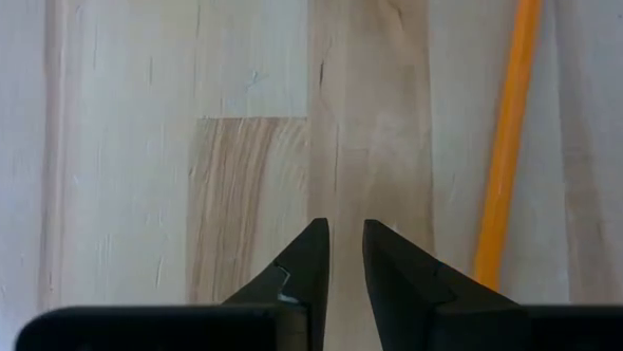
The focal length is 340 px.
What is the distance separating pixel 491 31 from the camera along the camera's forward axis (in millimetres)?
120

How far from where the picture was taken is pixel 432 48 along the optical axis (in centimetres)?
12.1

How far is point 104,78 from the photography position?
0.430 feet

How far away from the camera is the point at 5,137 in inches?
5.23

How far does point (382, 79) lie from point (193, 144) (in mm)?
73

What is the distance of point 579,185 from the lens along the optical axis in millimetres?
114

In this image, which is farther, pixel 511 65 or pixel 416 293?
pixel 511 65

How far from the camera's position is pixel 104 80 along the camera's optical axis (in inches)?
5.16

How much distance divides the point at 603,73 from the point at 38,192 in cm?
21.0

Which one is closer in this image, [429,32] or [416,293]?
[416,293]

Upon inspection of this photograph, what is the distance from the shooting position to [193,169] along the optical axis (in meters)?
0.13

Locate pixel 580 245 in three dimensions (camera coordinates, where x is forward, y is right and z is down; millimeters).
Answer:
(113, 90, 24)

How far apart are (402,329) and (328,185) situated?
6.0 cm

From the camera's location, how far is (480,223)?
0.380 feet

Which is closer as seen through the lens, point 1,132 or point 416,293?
point 416,293

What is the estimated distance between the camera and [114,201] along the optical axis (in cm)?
12.8

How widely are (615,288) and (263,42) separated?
14.7cm

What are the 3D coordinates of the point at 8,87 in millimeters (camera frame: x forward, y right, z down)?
(134, -119, -35)

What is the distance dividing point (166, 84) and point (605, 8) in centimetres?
16.0

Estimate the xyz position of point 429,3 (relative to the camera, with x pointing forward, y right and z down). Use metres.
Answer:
(0.122, 0.043, -0.062)

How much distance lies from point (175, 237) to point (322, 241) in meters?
0.07
